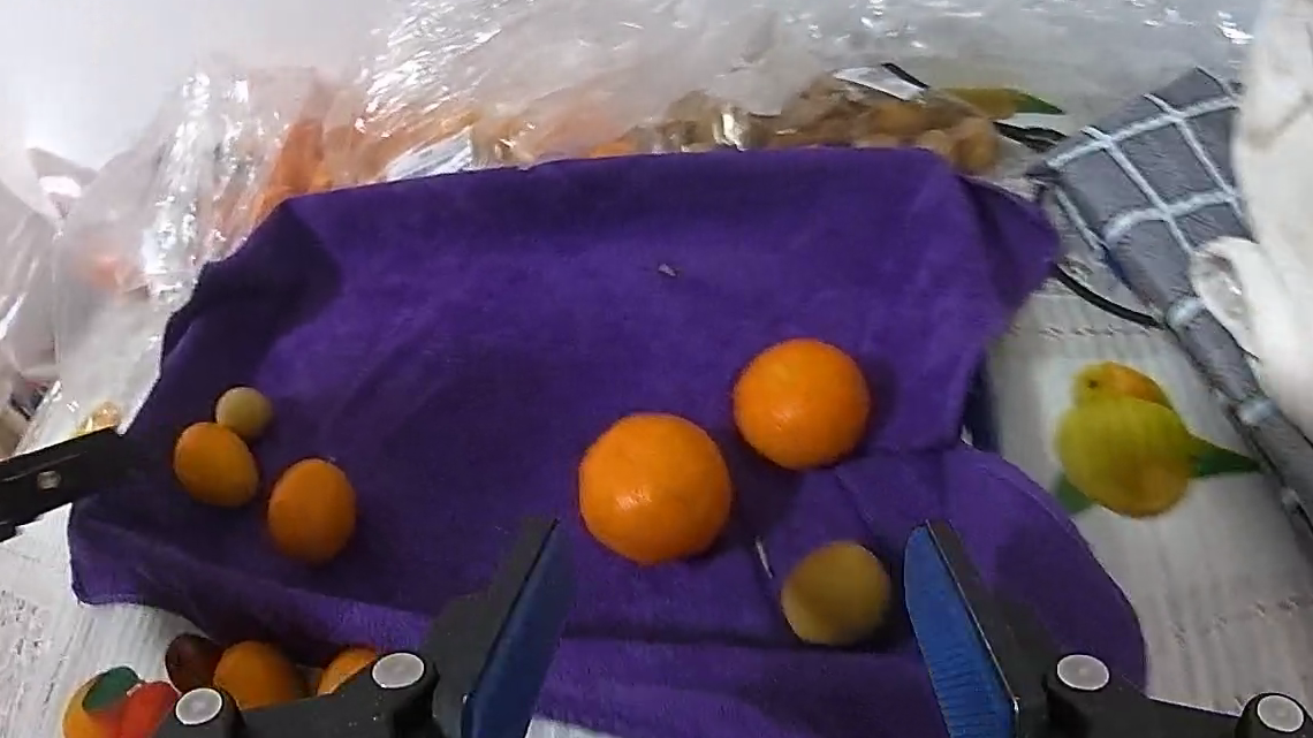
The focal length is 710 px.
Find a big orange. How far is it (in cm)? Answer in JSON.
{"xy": [652, 480], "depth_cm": 18.0}
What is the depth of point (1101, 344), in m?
0.238
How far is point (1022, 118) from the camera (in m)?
0.342
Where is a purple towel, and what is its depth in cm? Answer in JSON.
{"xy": [447, 334], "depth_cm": 27.7}
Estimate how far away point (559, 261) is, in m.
0.298
